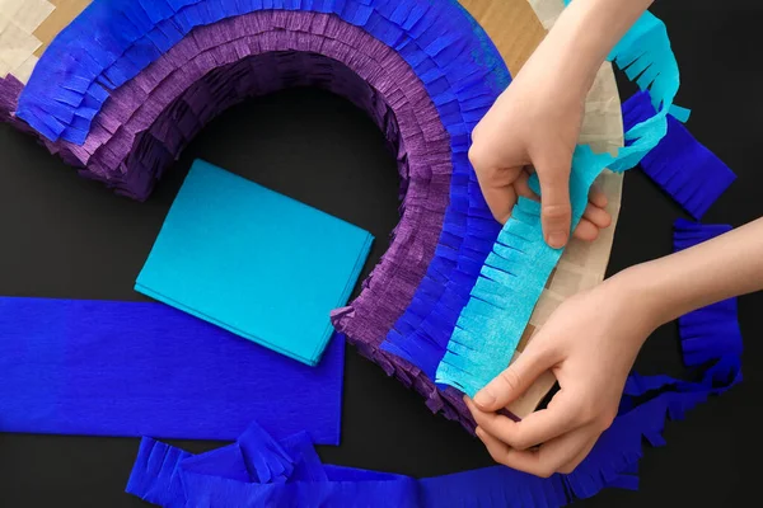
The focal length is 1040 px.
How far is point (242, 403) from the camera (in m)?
0.64
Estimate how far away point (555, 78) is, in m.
0.49
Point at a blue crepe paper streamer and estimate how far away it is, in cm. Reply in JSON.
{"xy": [453, 489], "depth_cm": 62.3}
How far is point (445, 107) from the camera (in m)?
0.55
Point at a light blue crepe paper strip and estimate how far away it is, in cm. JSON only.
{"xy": [510, 286], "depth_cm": 52.9}
